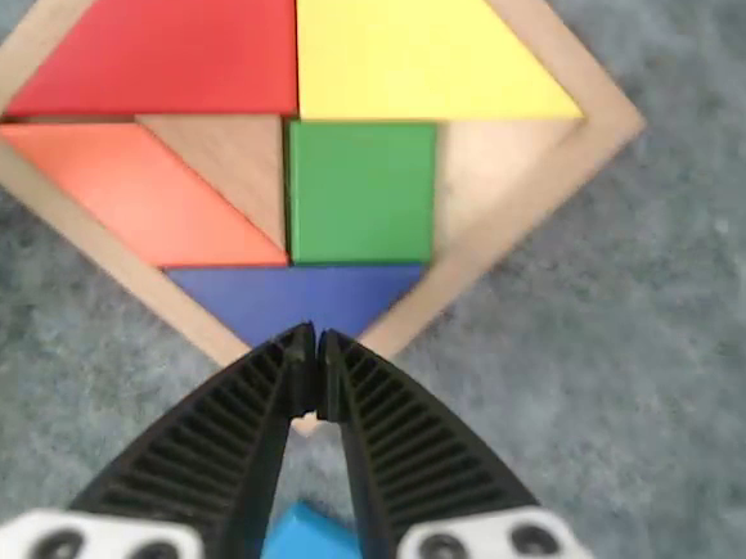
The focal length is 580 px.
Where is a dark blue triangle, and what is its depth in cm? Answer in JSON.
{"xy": [260, 302], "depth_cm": 15.4}
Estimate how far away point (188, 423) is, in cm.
9.5
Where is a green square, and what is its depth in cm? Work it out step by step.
Pixel: (360, 176)
Endpoints: (290, 192), (432, 192)
Apparent size = 432 - 290 = 142 px
Actual size: about 3.6 cm
Distance = focal length * actual size / apparent size = 580 * 3.6 / 142 = 14.7 cm
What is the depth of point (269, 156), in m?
0.15
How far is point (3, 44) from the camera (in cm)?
14.8
